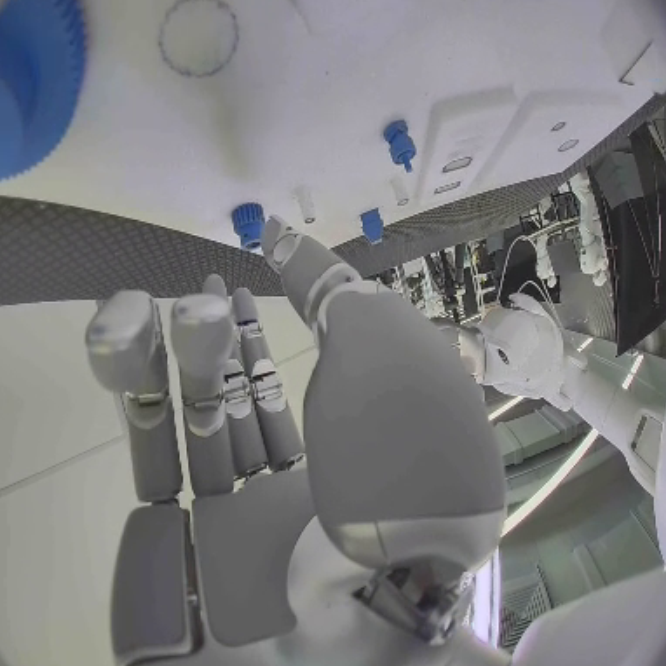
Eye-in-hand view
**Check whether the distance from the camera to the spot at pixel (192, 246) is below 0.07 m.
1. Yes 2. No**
2

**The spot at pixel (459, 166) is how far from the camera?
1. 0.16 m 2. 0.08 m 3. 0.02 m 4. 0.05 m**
1

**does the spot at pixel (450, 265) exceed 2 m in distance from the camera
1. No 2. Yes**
1

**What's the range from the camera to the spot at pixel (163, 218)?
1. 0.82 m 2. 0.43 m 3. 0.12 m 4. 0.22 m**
3

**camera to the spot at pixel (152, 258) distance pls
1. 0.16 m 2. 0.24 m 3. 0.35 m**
1

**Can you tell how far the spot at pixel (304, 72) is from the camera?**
0.07 m

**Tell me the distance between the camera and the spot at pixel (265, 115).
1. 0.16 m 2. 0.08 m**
2

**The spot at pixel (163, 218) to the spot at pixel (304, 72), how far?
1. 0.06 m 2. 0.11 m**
2

